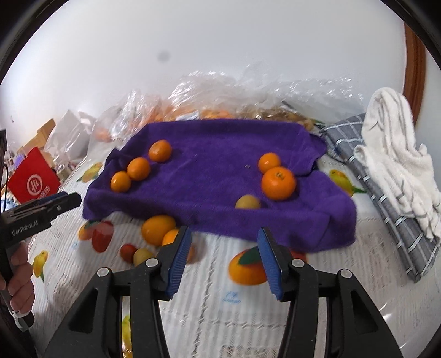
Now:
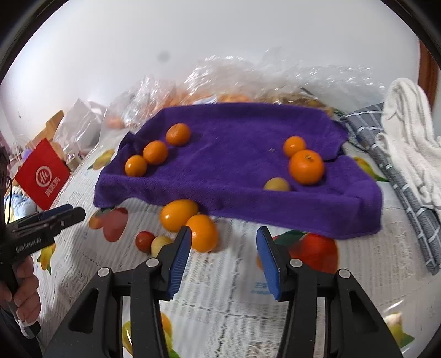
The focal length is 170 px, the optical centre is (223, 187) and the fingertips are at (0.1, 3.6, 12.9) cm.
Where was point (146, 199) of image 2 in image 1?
[129, 213]
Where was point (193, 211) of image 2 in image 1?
[171, 225]
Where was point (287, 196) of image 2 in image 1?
[254, 214]
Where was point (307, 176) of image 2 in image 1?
[278, 192]
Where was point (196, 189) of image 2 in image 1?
[175, 205]
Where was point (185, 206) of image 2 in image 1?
[163, 221]
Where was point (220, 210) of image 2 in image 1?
[196, 225]
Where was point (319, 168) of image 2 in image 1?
[290, 185]
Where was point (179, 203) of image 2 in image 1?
[158, 218]
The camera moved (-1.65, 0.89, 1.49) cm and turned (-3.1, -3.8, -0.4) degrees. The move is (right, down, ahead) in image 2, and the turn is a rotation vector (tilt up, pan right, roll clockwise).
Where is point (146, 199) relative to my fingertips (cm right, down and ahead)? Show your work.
Match in image 1: (129, 213)
Lens distortion: too large to triangulate
Depth by eye ≈ 19.9 cm
Right of the camera ≈ -9.8 cm
Down from the camera ≈ 1.5 cm
Offset = (right, down, depth) − fingertips = (-9.8, 1.5, 19.9) − (0.1, 3.6, 12.9) = (-9.9, -2.1, 7.0) cm
Between the fingers? no
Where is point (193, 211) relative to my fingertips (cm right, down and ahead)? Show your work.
Match in image 1: (171, 225)
Lens distortion: too large to triangulate
Depth by eye ≈ 16.7 cm
Right of the camera = (x − centre x) × depth / focal length = (193 − 223) × 16.7 / 170 = -2.9 cm
Down from the camera = (y − centre y) × depth / focal length = (211 − 187) × 16.7 / 170 = 2.4 cm
Offset = (right, down, depth) − fingertips = (-2.9, 2.4, 16.7) − (0.1, 3.6, 12.9) = (-3.0, -1.2, 3.8) cm
Between the fingers? no
